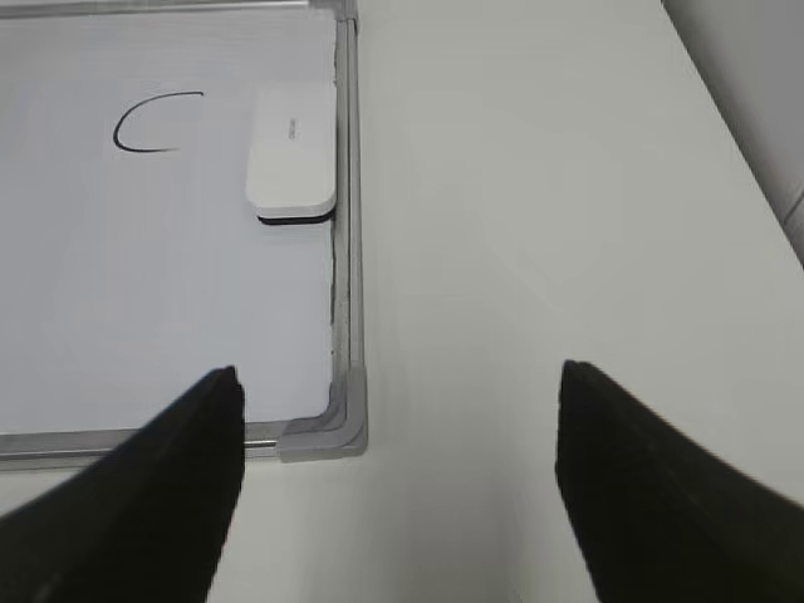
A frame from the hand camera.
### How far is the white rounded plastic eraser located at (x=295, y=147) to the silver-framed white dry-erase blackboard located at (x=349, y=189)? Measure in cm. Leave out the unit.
4.8

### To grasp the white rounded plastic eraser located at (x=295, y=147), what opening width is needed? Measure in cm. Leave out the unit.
6.0

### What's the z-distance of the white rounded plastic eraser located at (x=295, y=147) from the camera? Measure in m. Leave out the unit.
0.433

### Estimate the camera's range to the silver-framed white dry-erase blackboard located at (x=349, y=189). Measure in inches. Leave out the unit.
17.6

